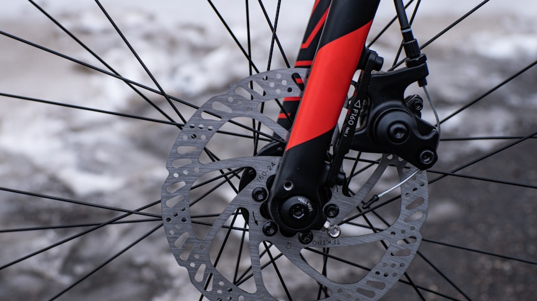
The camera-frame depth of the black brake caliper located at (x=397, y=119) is 54 cm.
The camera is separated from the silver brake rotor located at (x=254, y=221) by 56 cm.
